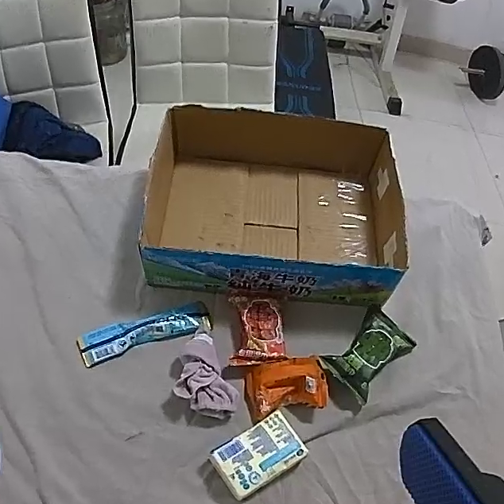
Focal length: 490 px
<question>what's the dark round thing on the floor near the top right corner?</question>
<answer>It looks like a weight on a bar, probably a dumbbell or barbell.</answer>
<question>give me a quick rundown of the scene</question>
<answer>An empty open cardboard box sits on a surface covered with a grey sheet, with several small packaged items and a crumpled pale purple cloth in front of it. Behind it are white tufted seats or panels, and some exercise equipment stands on a tiled floor.</answer>
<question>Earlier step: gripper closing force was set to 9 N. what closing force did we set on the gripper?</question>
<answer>The gripper closing force was set to 9 N.</answer>
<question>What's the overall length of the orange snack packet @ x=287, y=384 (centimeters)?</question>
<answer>About 10.6 centimeters.</answer>
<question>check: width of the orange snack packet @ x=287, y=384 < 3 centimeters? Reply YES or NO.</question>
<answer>NO.</answer>
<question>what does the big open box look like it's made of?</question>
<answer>It looks like corrugated cardboard with a printed outer side.</answer>
